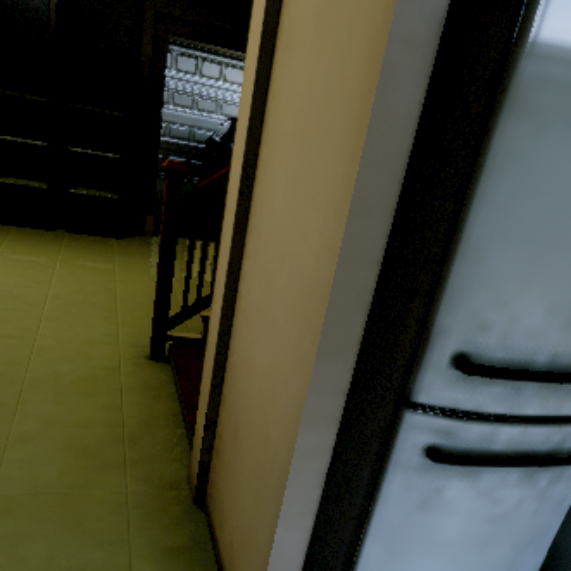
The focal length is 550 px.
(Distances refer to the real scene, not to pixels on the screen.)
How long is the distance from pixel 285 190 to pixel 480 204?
19.9 inches

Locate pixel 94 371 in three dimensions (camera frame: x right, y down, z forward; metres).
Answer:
(-1.12, 0.52, 3.17)

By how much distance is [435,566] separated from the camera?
1.55m

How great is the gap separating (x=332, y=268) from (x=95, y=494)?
1575mm

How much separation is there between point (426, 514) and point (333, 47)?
1.21m

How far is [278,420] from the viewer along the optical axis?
4.57 feet

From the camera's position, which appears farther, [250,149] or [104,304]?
[104,304]

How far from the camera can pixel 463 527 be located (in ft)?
4.98

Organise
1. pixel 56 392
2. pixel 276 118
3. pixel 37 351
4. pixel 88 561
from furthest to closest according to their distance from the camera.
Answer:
pixel 37 351 > pixel 56 392 > pixel 88 561 > pixel 276 118

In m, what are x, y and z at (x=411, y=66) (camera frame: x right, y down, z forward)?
(0.23, -0.38, 1.08)

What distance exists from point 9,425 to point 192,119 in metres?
10.6

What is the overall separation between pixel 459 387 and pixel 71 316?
320 centimetres

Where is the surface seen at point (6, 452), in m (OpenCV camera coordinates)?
(-1.21, 0.73, 2.30)

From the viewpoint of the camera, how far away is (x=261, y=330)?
1615 mm

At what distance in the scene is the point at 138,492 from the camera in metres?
2.20

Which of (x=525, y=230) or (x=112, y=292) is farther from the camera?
(x=112, y=292)

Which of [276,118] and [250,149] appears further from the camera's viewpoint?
[250,149]

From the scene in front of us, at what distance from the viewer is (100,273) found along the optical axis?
5.01 metres

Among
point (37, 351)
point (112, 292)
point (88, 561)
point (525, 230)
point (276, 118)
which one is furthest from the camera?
point (112, 292)

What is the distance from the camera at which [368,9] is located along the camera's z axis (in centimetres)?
114

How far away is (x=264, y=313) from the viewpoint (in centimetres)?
160

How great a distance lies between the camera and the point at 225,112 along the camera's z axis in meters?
12.5

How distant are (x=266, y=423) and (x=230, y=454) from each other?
42cm
